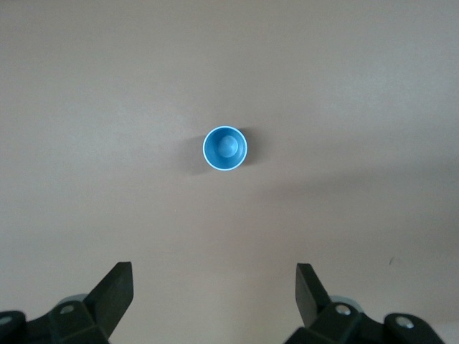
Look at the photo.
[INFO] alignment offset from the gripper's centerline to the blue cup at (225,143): left 0.3 centimeters, up 9.1 centimeters
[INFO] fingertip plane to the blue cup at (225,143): 42.1 centimeters
